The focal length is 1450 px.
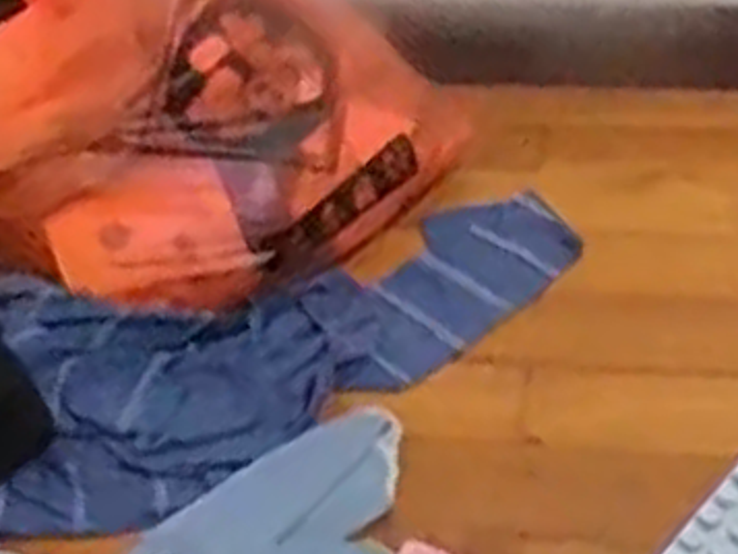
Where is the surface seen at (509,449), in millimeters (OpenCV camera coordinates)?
(107, 130, 1111)

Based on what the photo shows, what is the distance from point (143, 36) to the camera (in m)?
1.108

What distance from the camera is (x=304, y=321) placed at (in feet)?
3.883

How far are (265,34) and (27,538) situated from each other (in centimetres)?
42.2

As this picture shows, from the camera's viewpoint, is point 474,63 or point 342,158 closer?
point 342,158

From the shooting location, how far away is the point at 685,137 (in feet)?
4.478

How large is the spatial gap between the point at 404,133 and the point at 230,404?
272 millimetres

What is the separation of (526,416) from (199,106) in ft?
1.146

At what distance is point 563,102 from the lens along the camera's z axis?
1.375 meters

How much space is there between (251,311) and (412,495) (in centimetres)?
21.0

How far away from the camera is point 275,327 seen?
3.855ft

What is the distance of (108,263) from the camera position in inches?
45.13

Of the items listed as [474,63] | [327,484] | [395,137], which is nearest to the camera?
[327,484]

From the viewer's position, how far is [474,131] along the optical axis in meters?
1.341

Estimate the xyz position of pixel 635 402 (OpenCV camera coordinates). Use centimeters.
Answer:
(21.2, 9.8, 115.8)

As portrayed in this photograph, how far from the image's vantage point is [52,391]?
3.634ft

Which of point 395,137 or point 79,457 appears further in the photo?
point 395,137

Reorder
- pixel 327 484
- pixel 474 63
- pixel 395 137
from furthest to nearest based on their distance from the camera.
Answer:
pixel 474 63, pixel 395 137, pixel 327 484

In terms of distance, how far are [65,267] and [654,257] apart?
20.03 inches

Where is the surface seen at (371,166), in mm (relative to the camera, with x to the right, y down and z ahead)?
(2, -93, 1208)

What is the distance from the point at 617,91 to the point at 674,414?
37.4cm

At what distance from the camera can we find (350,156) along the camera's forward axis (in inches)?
45.88

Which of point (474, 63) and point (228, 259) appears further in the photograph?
point (474, 63)
